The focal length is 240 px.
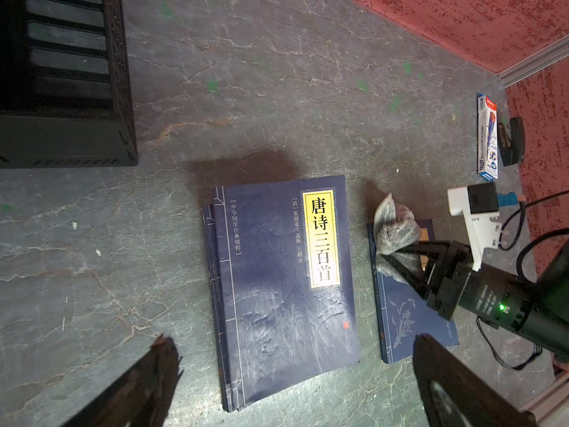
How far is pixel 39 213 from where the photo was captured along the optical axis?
21.4 cm

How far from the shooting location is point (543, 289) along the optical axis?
0.740ft

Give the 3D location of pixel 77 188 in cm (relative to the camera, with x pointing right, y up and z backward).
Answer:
(-18.6, 2.1, -22.6)

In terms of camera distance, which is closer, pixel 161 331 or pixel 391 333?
pixel 161 331

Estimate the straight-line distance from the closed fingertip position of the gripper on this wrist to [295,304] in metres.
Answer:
0.145

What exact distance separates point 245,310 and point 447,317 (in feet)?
0.746

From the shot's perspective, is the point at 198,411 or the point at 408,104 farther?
the point at 408,104

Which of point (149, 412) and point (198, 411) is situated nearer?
point (149, 412)

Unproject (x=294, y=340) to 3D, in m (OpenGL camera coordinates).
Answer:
(0.011, -0.115, -0.233)

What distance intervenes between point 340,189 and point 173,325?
20.5 cm

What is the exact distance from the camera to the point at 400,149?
41.2 centimetres

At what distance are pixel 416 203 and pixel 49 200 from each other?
0.477 meters

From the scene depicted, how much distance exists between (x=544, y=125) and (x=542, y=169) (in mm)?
106

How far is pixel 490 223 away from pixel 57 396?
0.440 metres

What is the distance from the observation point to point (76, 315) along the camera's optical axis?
21.3cm

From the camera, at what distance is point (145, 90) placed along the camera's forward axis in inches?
10.22

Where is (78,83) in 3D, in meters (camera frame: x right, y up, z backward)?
(-0.194, 0.115, -0.236)

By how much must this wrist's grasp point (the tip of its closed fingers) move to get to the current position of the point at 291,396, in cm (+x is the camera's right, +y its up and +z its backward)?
(0.3, -14.6, -18.0)

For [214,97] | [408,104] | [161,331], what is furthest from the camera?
[408,104]

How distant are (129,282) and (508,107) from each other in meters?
0.956

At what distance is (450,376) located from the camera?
71 millimetres

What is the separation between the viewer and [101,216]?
230 millimetres

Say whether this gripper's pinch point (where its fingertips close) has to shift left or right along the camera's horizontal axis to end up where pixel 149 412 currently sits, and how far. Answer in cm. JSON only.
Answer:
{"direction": "left", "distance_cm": 5.0}

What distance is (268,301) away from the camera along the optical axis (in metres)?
0.230

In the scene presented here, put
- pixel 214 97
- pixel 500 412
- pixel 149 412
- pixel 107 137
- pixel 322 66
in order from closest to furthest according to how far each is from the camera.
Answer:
pixel 500 412 → pixel 149 412 → pixel 107 137 → pixel 214 97 → pixel 322 66

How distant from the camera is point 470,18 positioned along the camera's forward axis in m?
0.477

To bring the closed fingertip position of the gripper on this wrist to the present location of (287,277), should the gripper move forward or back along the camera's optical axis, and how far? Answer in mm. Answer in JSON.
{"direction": "forward", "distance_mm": 141}
